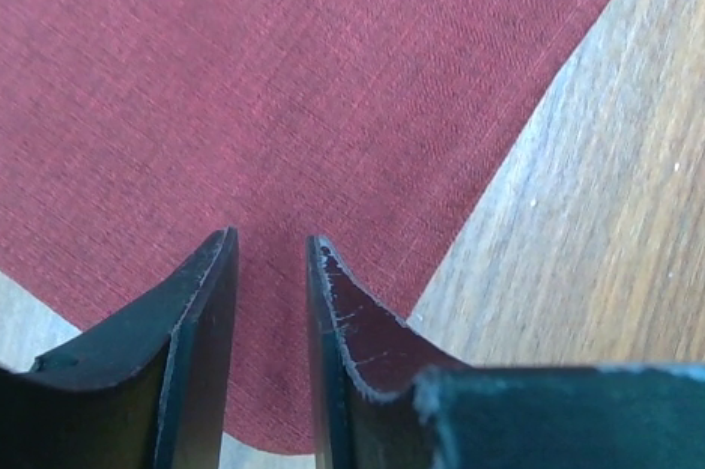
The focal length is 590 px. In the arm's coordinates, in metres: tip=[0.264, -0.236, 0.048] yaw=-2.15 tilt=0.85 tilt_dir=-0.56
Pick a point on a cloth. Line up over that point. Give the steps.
Cloth: at (128, 21)
Spot straight below the gripper: (277, 230)
Gap right in the picture ≈ -0.045 m
Gap up in the picture ≈ 0.064 m
Picture right, in the arm's axes = (cos(yaw), sin(yaw)) = (cos(-2.15), sin(-2.15)) = (-0.547, -0.837)
Picture up, in the arm's axes = (-sin(yaw), cos(yaw)) = (0.837, -0.547)
Move = gap right × picture right + gap up × picture up = -0.045 × (-0.547, -0.837) + 0.064 × (0.837, -0.547) = (0.078, 0.003) m
New position = tip + move = (0.264, -0.236) + (0.078, 0.003) = (0.342, -0.233) m
Length of the move = √(0.078² + 0.003²) = 0.078 m
Lined up already (within 0.02 m)? 0.078 ≥ 0.02, so no
